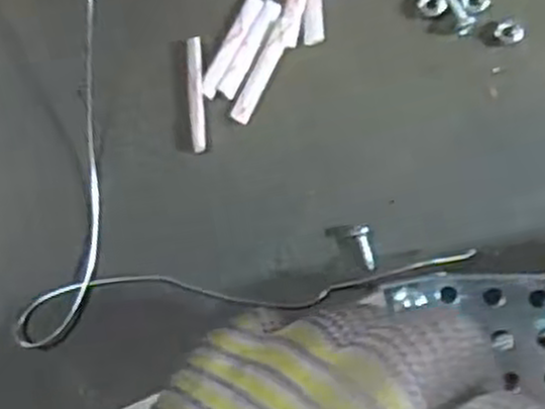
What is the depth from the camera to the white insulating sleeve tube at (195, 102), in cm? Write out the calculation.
Edge pixels: (191, 37), (199, 154)
Real size parallel to the image plane ≈ 3.3 cm
Size in pixels = √((199 - 191)² + (154 - 37)²) = 117 px
Focal length ≈ 780 px
Depth = focal length · real size / size in pixels = 780 · 3.3 / 117 = 22.0 cm
